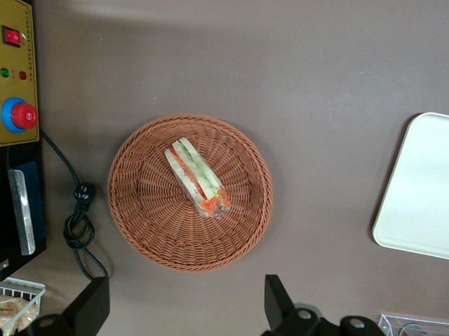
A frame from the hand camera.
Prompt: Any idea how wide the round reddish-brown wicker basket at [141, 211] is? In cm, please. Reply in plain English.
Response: The physical width of the round reddish-brown wicker basket at [141, 211] comes out to 29.0 cm.

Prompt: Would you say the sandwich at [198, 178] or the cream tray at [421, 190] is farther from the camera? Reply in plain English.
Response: In terms of distance to the camera, between the sandwich at [198, 178] and the cream tray at [421, 190] the larger belongs to the cream tray.

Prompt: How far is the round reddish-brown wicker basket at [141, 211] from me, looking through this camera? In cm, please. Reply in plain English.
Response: The round reddish-brown wicker basket at [141, 211] sits 53.2 cm from the camera.

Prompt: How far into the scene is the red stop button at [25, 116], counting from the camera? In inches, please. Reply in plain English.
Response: The distance between the lens and the red stop button at [25, 116] is 18.1 in.

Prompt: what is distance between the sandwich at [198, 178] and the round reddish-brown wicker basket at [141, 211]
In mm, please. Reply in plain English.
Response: Between the sandwich at [198, 178] and the round reddish-brown wicker basket at [141, 211], the distance is 178 mm.

